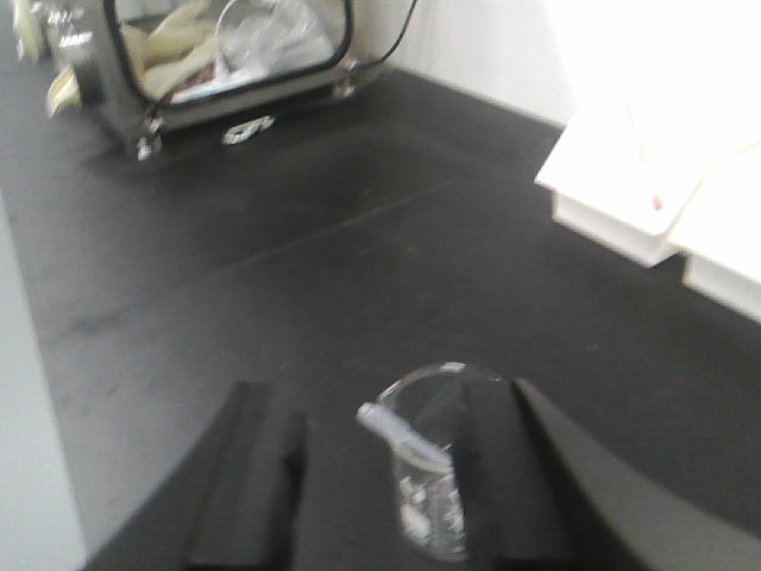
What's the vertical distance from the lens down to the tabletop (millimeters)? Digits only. 364
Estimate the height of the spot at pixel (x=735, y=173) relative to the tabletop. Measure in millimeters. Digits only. 108
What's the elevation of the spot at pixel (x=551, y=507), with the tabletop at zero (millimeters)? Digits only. 290
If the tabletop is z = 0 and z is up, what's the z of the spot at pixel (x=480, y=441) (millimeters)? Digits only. 288
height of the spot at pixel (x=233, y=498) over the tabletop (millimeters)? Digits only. 295
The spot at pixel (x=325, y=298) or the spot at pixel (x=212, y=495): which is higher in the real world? spot at pixel (x=212, y=495)
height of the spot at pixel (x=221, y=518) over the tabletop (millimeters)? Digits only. 296
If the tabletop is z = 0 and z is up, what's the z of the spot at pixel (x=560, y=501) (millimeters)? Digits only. 291
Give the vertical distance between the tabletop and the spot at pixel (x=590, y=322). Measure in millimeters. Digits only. 0
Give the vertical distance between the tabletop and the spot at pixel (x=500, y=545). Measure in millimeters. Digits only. 293
